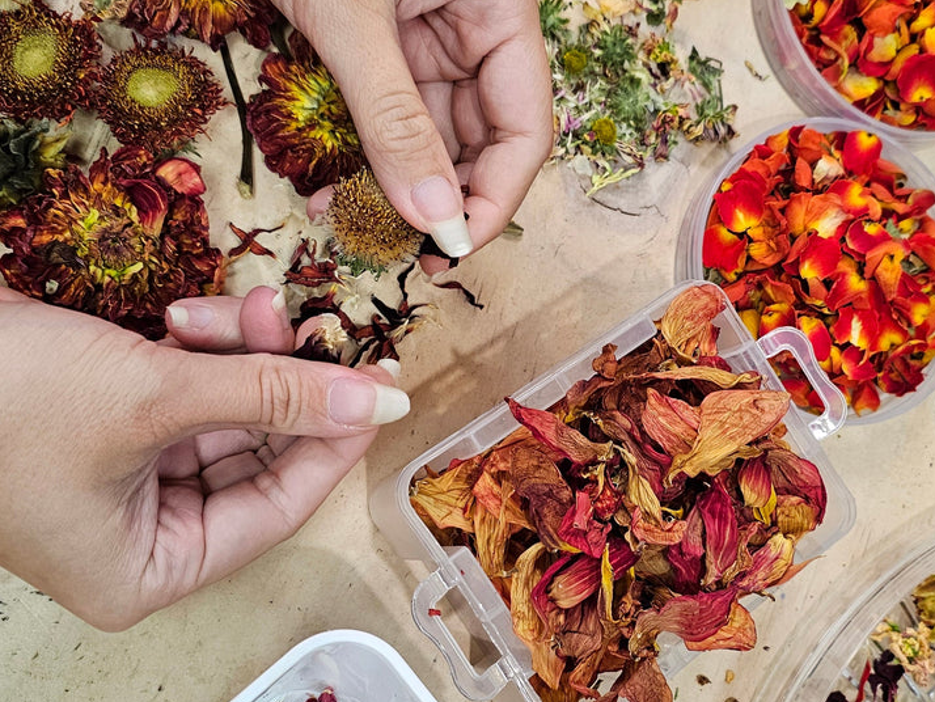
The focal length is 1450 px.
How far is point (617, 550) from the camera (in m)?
0.36
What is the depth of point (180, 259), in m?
0.39
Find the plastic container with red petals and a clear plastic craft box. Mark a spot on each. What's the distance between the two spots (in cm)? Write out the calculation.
Plastic container with red petals: pixel (864, 246), depth ≈ 41.7 cm
Clear plastic craft box: pixel (469, 580), depth ≈ 38.1 cm
Gap in the image plane ≈ 14.5 cm
Depth gap = 41.7 - 38.1 = 3.6 cm
Total distance = √(gap in the image plane² + depth gap²) = √(14.5² + 3.6²) = 14.9 cm
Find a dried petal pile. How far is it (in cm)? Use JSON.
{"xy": [633, 514], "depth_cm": 36.0}
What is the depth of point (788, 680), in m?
0.44
